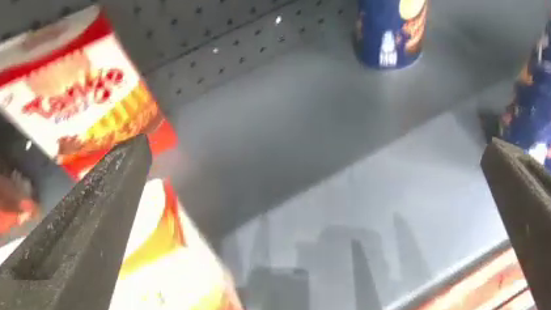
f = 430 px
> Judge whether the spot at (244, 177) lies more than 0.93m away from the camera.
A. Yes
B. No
B
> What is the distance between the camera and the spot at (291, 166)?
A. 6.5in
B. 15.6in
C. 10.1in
B
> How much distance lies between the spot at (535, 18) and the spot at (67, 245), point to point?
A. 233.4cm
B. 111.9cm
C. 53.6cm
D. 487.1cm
C
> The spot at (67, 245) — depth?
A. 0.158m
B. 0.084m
B
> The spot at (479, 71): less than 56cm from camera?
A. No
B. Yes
B
